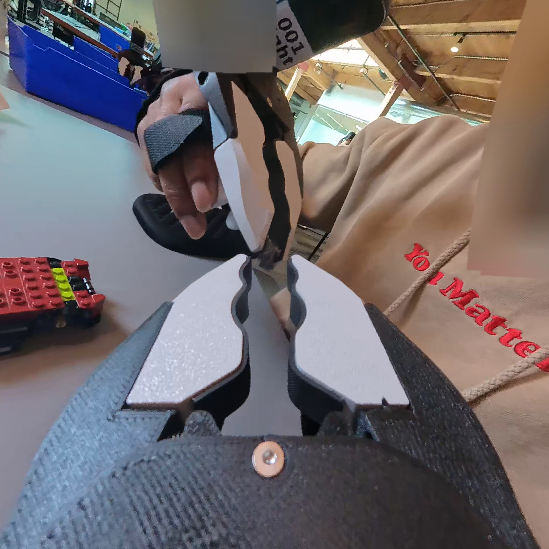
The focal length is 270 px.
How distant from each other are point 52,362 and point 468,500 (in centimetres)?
20.1

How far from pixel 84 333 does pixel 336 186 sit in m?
0.309

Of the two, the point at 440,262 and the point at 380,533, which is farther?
the point at 440,262

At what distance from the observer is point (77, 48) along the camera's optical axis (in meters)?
1.018

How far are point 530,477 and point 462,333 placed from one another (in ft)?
0.268

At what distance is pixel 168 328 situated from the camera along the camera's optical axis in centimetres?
8.3

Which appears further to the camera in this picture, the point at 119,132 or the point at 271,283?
the point at 119,132

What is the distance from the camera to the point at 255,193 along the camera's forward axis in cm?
13.3

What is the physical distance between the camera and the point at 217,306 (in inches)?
3.63

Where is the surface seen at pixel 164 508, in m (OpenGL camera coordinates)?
(-0.018, -0.038, -0.043)

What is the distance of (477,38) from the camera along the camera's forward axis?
390.4 centimetres

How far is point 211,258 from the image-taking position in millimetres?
350

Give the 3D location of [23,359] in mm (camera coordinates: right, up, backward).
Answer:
(-144, -49, -150)

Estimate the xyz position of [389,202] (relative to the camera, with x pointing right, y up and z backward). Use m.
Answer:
(0.116, 0.074, -0.273)

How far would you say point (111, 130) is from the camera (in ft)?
2.158

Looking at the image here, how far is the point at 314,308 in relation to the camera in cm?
9.3

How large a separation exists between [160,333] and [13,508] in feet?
0.361

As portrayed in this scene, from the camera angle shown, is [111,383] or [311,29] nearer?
[111,383]

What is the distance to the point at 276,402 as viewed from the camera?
22.0cm

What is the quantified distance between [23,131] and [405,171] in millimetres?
499

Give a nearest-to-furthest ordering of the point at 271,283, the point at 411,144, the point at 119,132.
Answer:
the point at 411,144 → the point at 271,283 → the point at 119,132

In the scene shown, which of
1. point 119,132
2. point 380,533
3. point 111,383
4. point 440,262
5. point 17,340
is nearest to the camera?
point 380,533

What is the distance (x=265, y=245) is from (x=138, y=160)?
1.595ft
